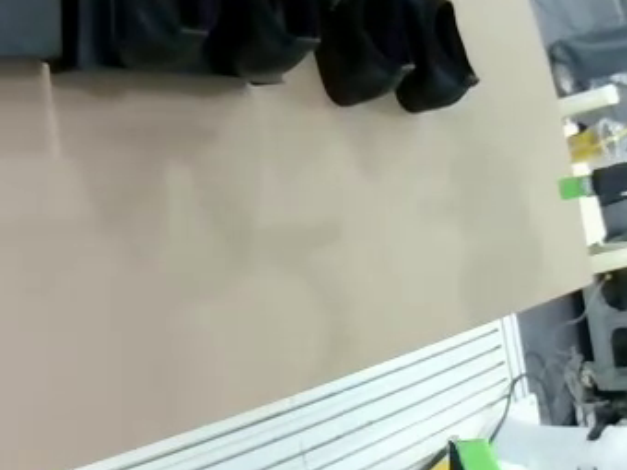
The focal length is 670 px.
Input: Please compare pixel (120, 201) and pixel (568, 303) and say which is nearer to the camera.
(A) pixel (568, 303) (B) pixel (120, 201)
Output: B
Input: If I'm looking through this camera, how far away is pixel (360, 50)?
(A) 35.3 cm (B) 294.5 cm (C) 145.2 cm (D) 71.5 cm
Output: D
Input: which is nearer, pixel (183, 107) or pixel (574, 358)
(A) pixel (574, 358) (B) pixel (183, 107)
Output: B
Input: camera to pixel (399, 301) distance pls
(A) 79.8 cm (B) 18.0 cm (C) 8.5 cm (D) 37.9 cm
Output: A
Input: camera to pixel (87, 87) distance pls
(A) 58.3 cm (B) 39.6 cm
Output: A
